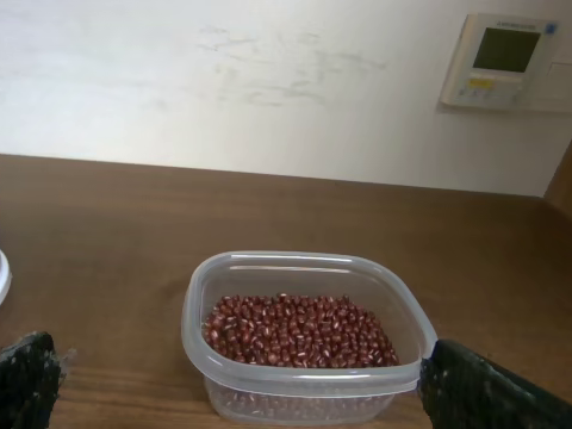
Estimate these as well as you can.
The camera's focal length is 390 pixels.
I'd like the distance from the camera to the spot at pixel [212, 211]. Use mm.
499 millimeters

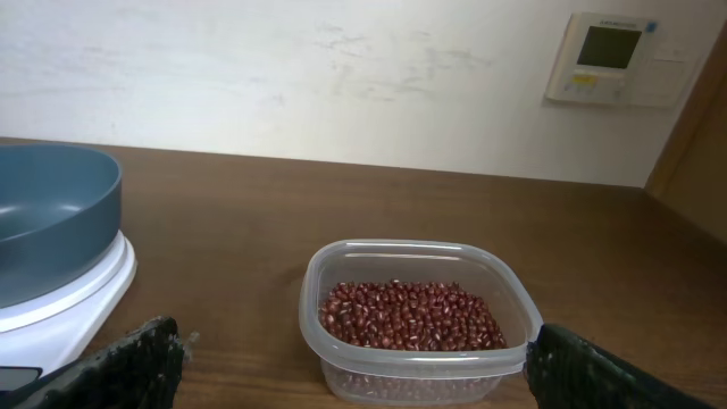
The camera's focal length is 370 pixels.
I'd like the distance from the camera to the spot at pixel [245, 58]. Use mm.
542 millimeters

